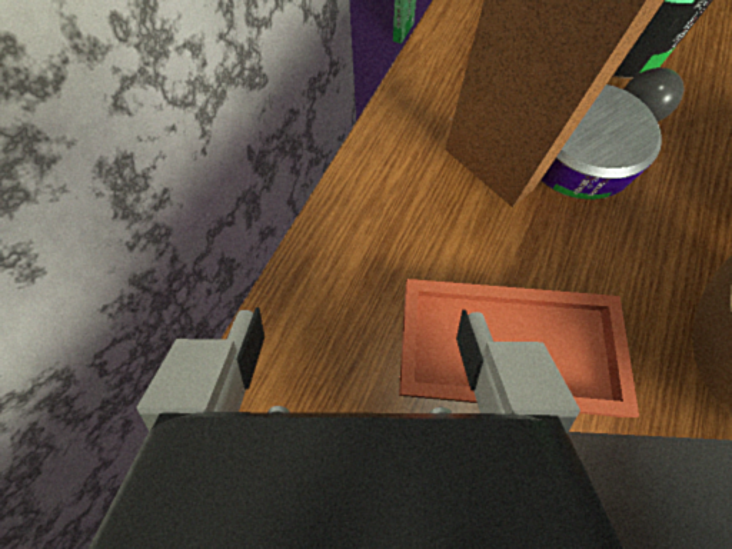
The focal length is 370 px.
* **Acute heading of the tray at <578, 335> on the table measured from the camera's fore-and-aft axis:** 82°
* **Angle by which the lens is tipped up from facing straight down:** 21°
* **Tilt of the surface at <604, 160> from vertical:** 89°
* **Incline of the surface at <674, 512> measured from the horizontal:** 90°
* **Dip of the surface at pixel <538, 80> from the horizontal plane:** 90°
